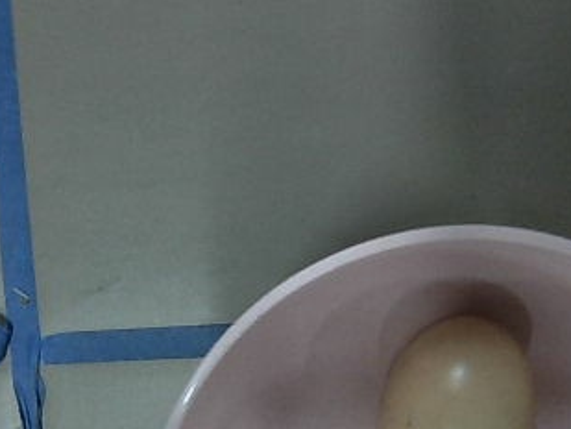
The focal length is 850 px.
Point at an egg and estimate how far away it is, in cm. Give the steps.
Position in the image: (459, 396)
Opposite edges: (379, 417), (533, 417)
Size in pixels = 533 − 379 = 154 px
Actual size ≈ 4.2 cm
Depth = focal length × actual size ÷ size in pixels = 850 × 4.2 ÷ 154 = 23.2 cm
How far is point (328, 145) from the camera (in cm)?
25.6
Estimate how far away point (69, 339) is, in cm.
26.3
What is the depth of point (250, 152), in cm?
25.7
